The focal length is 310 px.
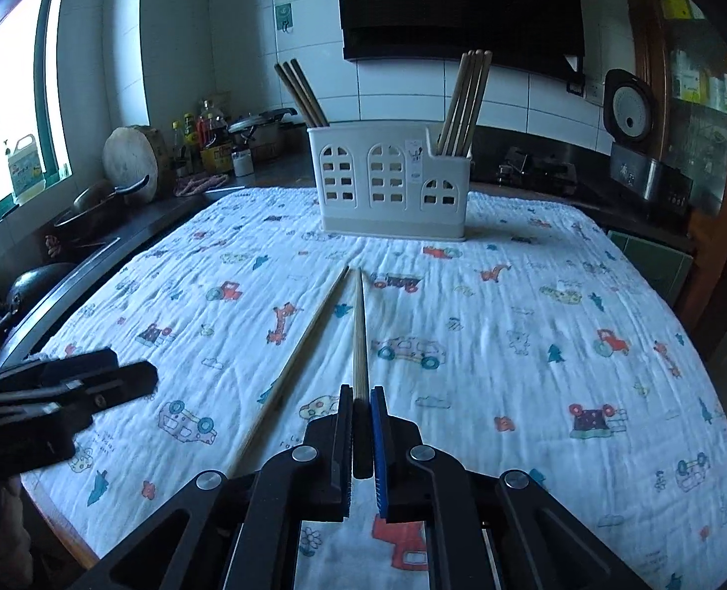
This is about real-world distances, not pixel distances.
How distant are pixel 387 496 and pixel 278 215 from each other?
483 millimetres

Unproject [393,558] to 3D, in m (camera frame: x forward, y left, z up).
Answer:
(0.104, -0.015, -0.123)

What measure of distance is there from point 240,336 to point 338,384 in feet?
0.334

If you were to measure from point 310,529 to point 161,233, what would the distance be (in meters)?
0.800

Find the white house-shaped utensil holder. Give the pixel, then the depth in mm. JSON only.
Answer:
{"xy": [390, 178], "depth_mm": 340}

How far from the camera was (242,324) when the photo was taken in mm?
255

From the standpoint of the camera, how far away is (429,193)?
0.341 metres

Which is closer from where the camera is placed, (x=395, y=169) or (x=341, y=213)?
(x=395, y=169)

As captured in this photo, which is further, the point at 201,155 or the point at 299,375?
the point at 201,155

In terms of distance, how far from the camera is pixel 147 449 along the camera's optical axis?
150mm

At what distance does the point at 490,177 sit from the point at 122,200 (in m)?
1.104

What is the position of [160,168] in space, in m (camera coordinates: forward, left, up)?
(0.726, 0.609, 0.400)

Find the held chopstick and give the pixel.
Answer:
[359,328]

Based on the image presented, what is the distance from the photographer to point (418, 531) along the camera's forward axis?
11.4 centimetres

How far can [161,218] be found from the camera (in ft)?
2.168

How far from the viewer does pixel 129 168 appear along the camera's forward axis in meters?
0.727

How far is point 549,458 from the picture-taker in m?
0.137

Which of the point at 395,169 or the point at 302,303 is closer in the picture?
the point at 302,303

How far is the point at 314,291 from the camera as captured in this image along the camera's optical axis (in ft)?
0.946

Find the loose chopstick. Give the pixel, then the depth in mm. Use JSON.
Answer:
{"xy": [292, 365], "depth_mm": 211}
